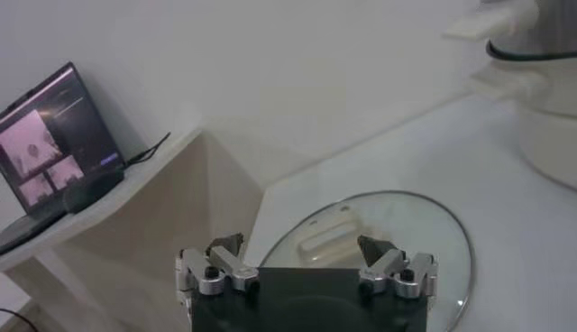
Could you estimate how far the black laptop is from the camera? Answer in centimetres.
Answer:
approx. 67.8 centimeters
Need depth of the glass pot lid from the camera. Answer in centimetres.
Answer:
approx. 36.4 centimeters
